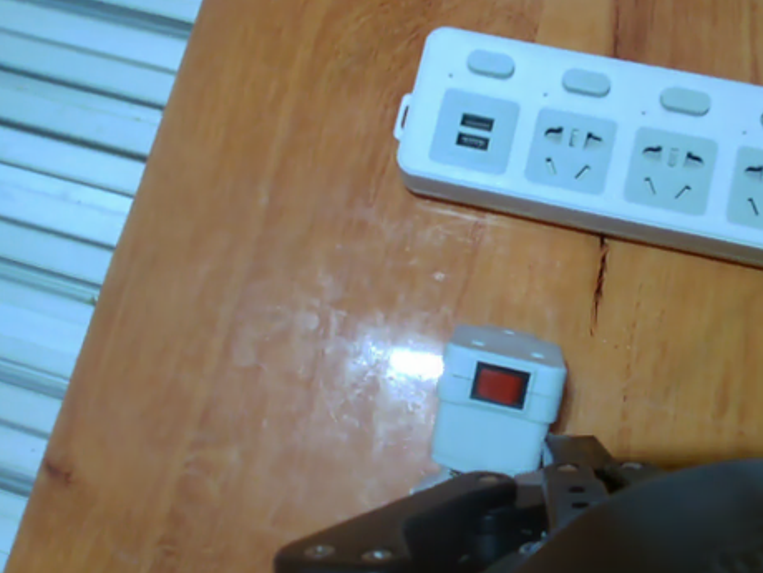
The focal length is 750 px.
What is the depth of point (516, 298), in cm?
33.9
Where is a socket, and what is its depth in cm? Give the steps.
Position in the image: (672, 158)
Edges: (633, 162), (712, 179)
Size in the image = √((712 - 633)² + (179 - 162)²) = 81 px
Actual size ≈ 3.3 cm
Depth = focal length × actual size / size in the image = 750 × 3.3 / 81 = 30.6 cm
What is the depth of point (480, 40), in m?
0.329
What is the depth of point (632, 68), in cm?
32.2
